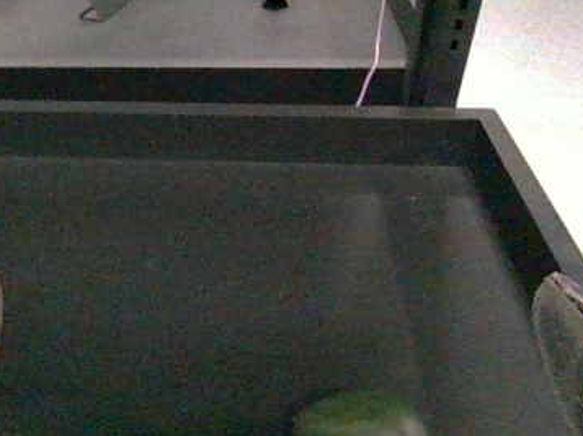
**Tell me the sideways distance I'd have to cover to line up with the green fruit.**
Right 97 millimetres.

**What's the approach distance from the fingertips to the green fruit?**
221 millimetres.

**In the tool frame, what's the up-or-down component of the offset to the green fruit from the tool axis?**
Down 333 millimetres.

